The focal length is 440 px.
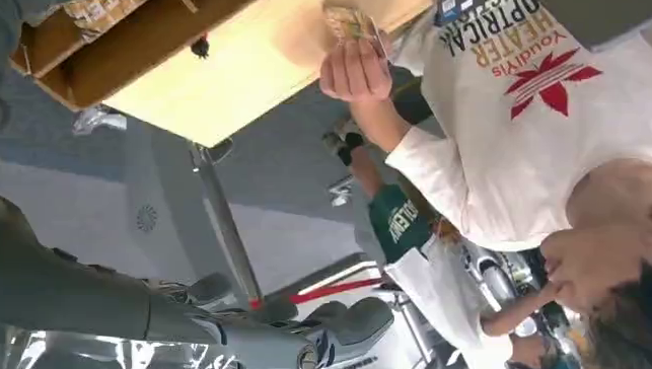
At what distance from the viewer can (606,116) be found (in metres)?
0.721

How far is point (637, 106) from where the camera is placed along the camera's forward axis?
0.709 m

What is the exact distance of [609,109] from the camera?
2.363 feet

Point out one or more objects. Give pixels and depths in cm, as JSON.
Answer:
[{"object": "box", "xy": [123, 50], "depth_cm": 26.0}]

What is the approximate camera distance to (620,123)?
0.713 meters

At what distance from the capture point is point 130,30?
10.29 inches

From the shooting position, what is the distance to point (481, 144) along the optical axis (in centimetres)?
84.3

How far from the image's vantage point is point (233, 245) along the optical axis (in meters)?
1.908
